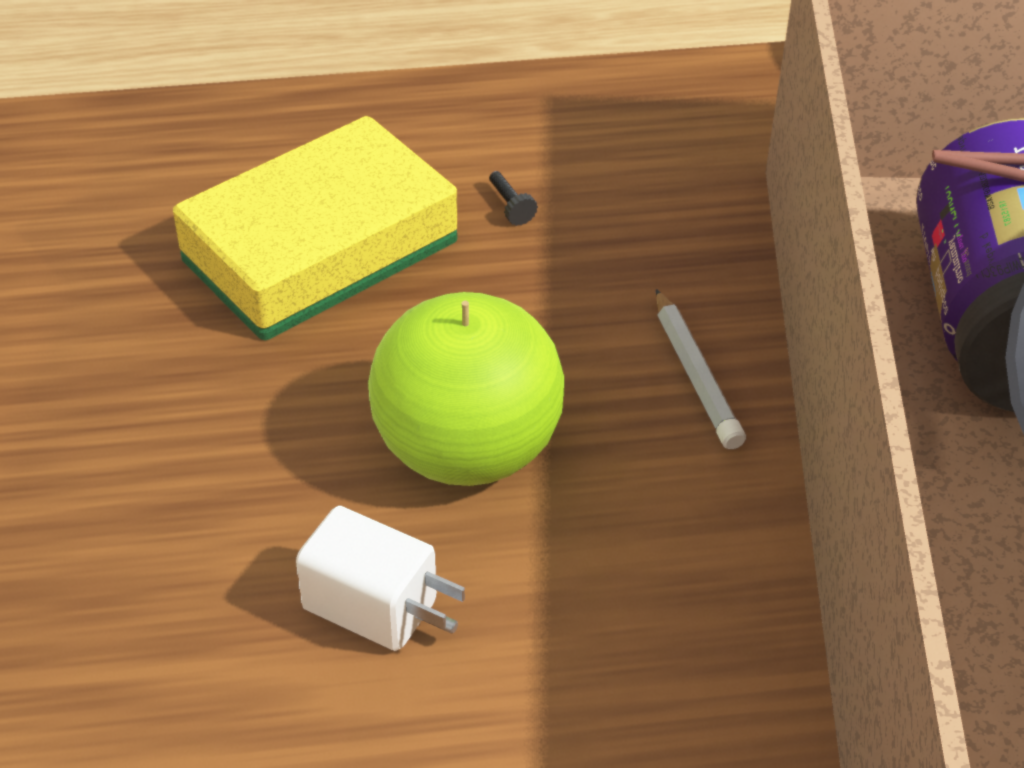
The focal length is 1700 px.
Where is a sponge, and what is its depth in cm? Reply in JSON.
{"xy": [316, 226], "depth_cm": 68.8}
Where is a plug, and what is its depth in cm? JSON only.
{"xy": [371, 579], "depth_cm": 56.3}
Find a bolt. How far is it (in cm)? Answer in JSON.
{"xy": [516, 203], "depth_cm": 72.5}
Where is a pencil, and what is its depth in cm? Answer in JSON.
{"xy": [700, 374], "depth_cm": 66.2}
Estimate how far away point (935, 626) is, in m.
0.45
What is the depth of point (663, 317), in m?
0.69
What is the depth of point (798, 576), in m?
0.61
